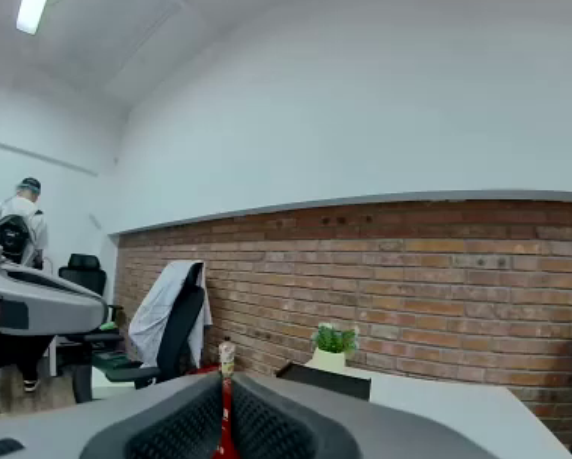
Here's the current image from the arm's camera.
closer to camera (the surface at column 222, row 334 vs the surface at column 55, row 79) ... surface at column 222, row 334
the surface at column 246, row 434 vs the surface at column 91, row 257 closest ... surface at column 246, row 434
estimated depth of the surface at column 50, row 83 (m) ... 1.7
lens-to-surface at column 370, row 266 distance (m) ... 1.0
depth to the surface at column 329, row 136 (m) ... 1.1
